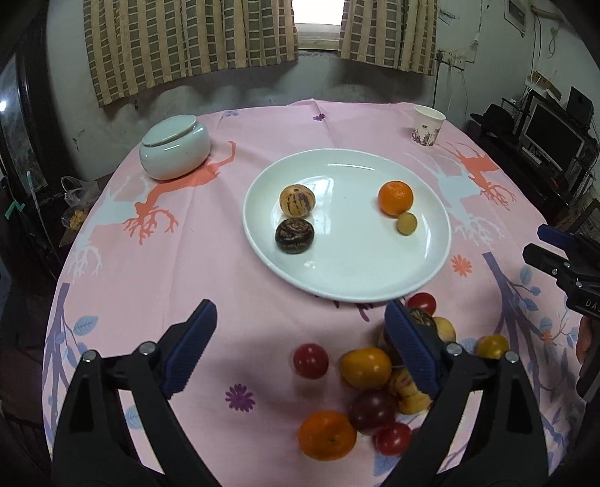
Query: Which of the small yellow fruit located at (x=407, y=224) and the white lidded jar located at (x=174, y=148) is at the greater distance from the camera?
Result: The white lidded jar.
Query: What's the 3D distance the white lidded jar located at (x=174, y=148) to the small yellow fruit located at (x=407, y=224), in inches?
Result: 14.3 in.
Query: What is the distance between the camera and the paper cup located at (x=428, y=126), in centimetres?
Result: 37.4 cm.
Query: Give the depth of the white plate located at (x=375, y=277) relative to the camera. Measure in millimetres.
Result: 230 mm.
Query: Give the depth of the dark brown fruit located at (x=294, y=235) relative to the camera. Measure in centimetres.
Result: 23.8 cm.
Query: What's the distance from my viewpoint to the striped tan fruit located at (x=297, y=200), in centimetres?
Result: 25.8 cm.
